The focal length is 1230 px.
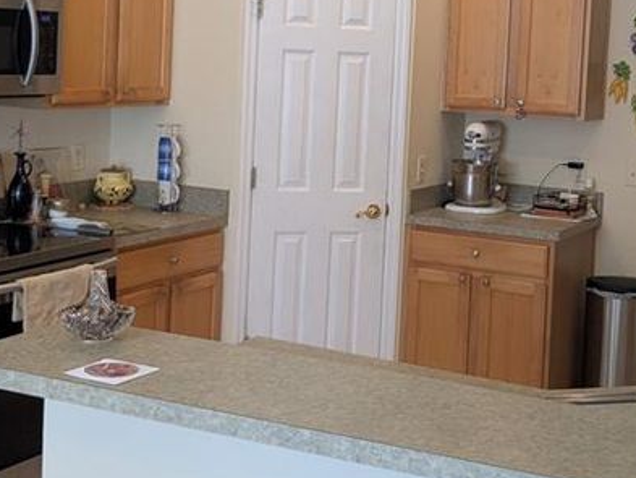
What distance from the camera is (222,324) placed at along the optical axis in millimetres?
5170

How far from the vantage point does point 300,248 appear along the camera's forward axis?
5185 millimetres

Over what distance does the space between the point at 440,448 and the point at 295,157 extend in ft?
10.8

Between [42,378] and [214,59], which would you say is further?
[214,59]

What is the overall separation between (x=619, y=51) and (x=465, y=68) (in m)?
0.71

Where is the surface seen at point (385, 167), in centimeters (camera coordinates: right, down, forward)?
(29, -31, 523)

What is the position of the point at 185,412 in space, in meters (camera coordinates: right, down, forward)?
(-0.22, 0.29, 2.12)

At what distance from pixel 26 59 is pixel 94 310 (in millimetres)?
2145

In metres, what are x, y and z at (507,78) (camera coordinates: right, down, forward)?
(0.83, -0.70, 5.32)

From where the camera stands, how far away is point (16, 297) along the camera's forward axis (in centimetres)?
410

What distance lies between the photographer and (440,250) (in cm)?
523

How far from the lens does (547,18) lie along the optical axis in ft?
17.1

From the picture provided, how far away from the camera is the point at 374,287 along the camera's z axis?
5.28 m

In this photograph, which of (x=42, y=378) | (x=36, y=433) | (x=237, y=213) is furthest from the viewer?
(x=237, y=213)

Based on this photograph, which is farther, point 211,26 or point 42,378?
point 211,26

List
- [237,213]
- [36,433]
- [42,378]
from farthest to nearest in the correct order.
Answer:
[237,213] → [36,433] → [42,378]

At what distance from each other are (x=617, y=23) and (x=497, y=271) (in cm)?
129

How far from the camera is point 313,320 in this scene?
5.23 meters

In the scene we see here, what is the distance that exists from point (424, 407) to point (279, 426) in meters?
0.27

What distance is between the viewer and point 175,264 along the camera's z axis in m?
4.87

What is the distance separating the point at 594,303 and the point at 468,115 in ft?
3.51

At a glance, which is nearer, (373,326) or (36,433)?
(36,433)

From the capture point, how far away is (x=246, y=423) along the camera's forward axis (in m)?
2.07
